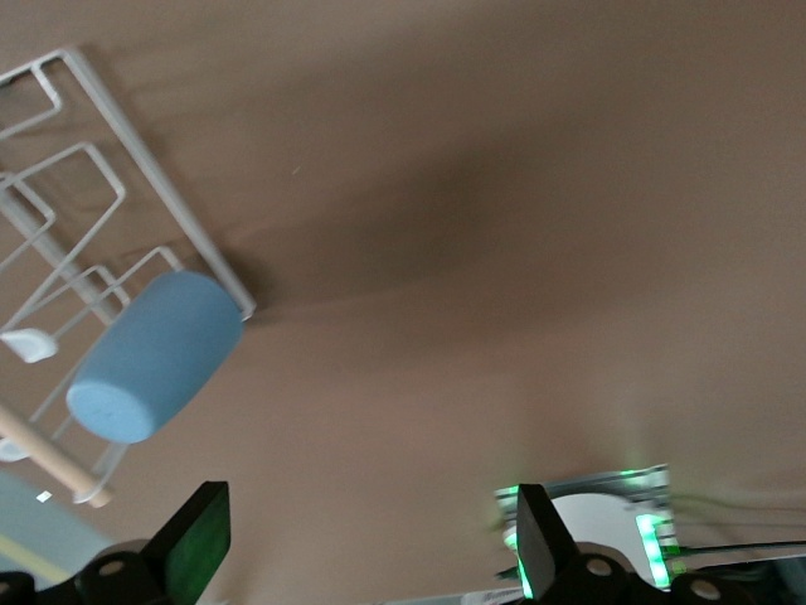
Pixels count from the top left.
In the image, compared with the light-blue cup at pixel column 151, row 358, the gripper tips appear lower.
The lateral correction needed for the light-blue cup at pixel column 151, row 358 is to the left.
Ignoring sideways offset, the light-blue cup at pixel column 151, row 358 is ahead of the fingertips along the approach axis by 13.4 centimeters.
